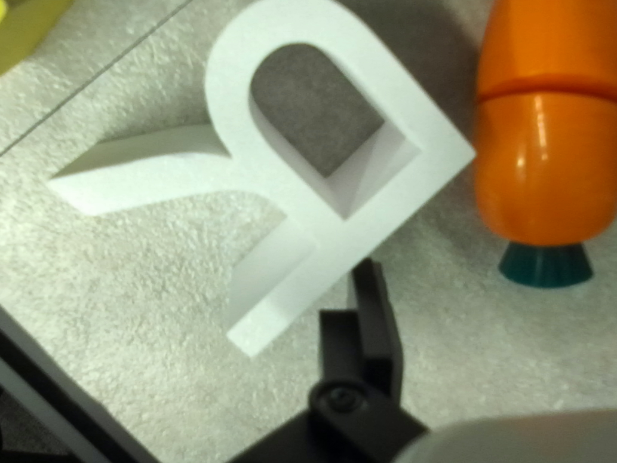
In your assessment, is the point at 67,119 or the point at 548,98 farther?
the point at 67,119

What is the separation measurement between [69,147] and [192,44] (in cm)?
4.0

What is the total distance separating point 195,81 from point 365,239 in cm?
6.1

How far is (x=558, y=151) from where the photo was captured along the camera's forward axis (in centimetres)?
13.6

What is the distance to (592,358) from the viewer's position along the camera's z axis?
190mm

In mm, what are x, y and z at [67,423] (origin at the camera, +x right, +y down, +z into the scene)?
(-72, 57, 185)

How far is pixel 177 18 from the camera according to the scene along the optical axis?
0.153m

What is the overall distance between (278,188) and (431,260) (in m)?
0.066

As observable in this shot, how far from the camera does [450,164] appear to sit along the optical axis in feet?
0.419

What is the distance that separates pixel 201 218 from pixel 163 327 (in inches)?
1.33

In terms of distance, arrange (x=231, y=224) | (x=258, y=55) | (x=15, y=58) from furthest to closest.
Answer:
(x=231, y=224) → (x=15, y=58) → (x=258, y=55)

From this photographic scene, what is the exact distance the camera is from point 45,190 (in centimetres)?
16.3

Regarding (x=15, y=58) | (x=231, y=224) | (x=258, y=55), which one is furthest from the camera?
(x=231, y=224)

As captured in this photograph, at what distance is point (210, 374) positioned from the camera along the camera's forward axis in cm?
18.2

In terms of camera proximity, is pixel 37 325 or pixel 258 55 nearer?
pixel 258 55

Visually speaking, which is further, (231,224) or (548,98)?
(231,224)

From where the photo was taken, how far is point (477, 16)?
0.158 meters

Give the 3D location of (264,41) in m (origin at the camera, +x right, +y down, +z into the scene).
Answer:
(-0.008, -0.034, 0.118)

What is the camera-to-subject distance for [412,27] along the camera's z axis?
15.8 centimetres

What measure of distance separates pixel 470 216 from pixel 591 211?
0.121 ft

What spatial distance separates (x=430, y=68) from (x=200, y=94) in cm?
5.7

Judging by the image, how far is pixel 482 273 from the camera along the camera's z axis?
0.587 ft

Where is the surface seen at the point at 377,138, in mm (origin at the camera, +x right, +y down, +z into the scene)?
(17, -23, 158)
